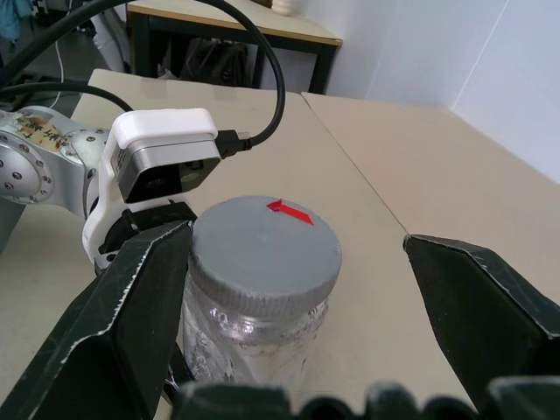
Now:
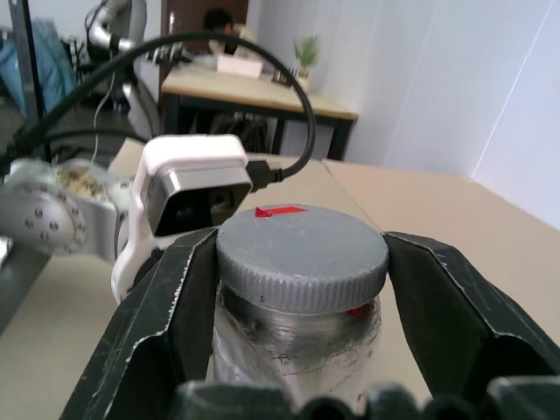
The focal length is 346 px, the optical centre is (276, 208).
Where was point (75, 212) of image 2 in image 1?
[39, 163]
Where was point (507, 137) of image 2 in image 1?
[491, 69]
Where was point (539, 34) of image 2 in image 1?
out of view
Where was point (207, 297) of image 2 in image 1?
on the gripper
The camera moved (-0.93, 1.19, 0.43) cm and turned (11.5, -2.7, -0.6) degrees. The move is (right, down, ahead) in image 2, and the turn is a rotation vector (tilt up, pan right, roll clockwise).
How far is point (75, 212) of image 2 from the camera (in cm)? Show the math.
Same point in image 1: (39, 163)
Lens distortion: small
With the camera's turn undone = (39, 163) rotated by (-11.5, 2.7, 0.6) degrees = (64, 231)
Disparity in y = 231 − 212 = 19 px
Pixels from centre = 231 − 208 = 23 px
Depth = (focal length × move down − pixels from centre × move ahead) ÷ disparity = (346 × 1.19 − 23 × 0.43) ÷ 19 = (411.74 − 9.89) ÷ 19 = 401.85 ÷ 19 = 21.2 cm
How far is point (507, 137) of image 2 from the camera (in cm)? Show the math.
Same point in image 1: (491, 69)
Lens distortion: small
With the camera's turn undone = (491, 69) rotated by (-11.5, 2.7, 0.6) degrees = (502, 144)
Disparity in y = 144 − 137 = 7 px, too small to triangulate
Depth ≈ 75.3 cm
